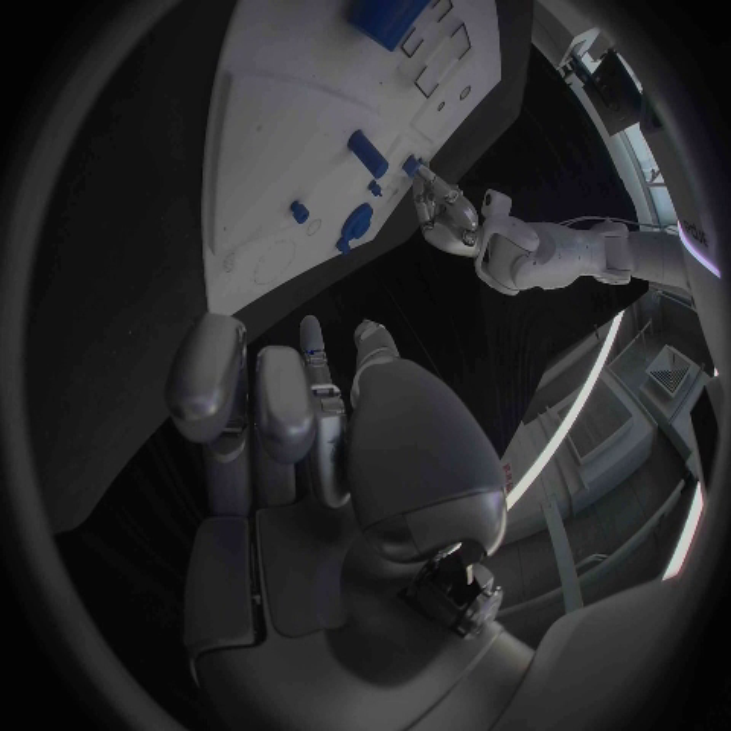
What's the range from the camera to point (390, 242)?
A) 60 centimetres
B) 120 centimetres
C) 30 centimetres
A)
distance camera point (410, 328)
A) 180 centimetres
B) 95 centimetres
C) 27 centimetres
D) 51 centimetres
B)
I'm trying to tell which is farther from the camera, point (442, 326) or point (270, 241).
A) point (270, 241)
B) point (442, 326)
B)
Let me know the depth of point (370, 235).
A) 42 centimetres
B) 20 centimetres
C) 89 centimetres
A)
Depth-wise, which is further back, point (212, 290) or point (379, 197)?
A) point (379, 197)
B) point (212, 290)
A)
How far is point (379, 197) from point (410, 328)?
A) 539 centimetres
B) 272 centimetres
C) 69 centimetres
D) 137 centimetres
C)
